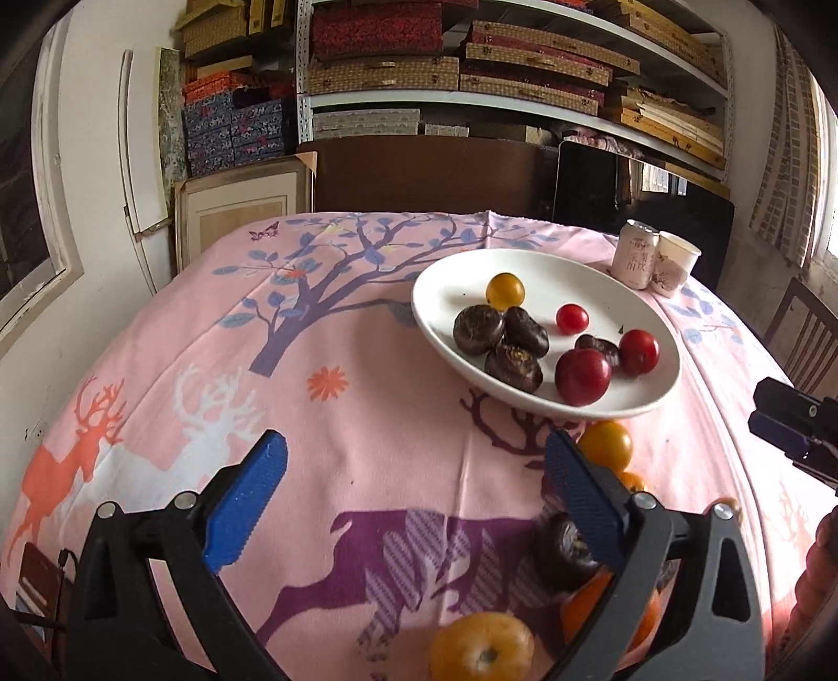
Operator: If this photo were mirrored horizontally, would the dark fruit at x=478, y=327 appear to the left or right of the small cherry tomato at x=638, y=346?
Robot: right
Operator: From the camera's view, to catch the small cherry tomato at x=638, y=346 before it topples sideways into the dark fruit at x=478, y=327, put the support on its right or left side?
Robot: left
